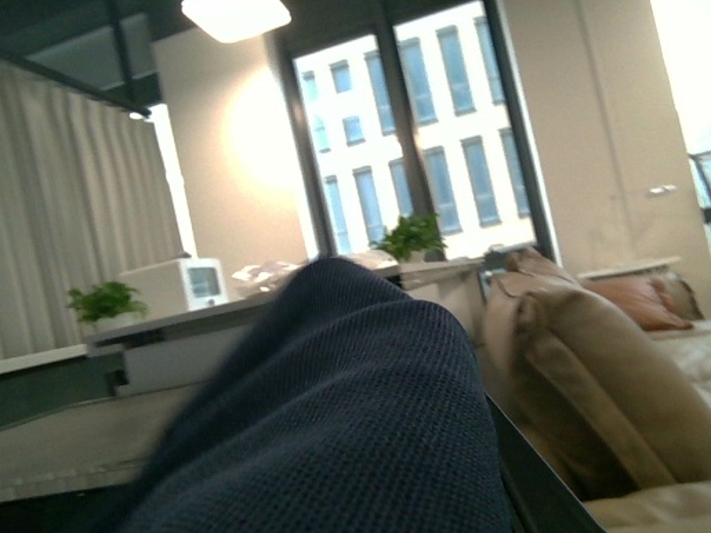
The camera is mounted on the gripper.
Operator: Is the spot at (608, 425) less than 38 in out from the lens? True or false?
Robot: true
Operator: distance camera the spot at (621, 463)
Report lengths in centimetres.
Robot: 55.3 cm or so.
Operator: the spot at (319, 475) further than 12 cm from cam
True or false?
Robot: false
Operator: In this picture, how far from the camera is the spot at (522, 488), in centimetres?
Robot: It's 6.4 cm away.
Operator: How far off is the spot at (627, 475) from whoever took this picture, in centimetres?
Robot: Estimated at 55.5 cm.
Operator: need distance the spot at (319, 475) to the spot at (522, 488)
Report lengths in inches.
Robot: The distance is about 0.9 in.
